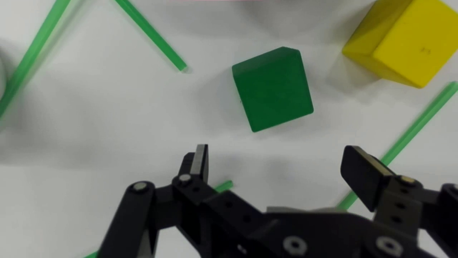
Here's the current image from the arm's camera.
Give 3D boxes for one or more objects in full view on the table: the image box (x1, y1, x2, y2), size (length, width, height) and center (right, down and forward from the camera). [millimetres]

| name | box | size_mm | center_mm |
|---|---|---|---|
| green cube | [232, 47, 314, 132] | [50, 48, 56] | [33, -36, 204] |

